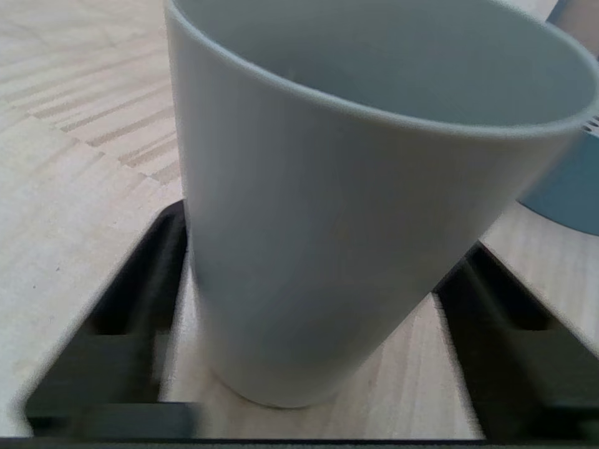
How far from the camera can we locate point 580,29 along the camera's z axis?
1.086 metres

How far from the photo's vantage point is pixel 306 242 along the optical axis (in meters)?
0.072

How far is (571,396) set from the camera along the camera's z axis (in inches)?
2.84

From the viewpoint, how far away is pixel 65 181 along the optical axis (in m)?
0.205

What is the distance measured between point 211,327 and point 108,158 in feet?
0.498

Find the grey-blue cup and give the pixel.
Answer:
[343, 217]

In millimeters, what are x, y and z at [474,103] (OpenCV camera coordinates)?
(41, -29, 99)

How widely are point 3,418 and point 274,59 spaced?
0.141 meters

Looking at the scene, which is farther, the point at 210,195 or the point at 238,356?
the point at 238,356

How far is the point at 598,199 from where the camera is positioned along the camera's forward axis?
0.234m

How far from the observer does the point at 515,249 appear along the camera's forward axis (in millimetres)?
232

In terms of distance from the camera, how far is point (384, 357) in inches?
6.67

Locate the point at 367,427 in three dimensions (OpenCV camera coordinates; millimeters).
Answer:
(25, 73, 148)

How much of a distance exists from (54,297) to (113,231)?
41mm

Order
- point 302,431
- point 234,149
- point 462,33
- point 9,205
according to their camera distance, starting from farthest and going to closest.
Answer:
point 9,205
point 302,431
point 462,33
point 234,149

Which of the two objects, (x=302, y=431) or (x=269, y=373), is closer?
(x=269, y=373)

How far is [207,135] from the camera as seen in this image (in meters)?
0.069

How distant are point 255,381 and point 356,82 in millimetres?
94
